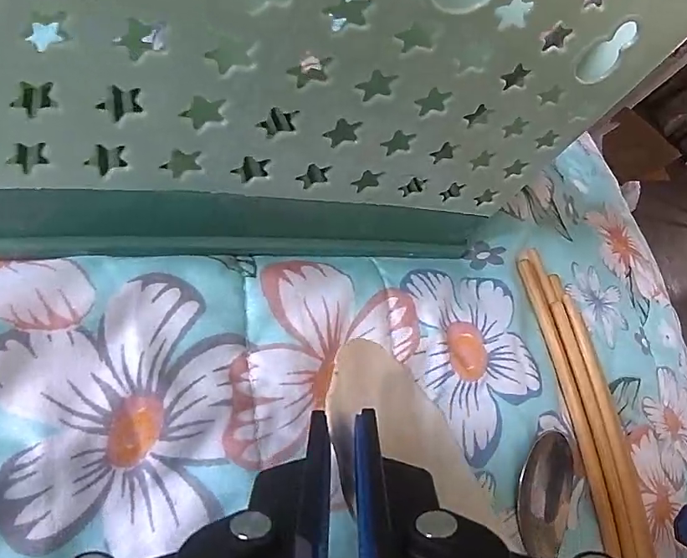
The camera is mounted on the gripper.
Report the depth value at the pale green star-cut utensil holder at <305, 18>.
Around 9.3 cm.
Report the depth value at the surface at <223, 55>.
Around 9.4 cm.
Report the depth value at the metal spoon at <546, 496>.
Around 16.1 cm.
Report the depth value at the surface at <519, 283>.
Around 20.8 cm.
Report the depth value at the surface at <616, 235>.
Around 28.6 cm.
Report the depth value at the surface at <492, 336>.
Around 18.1 cm.
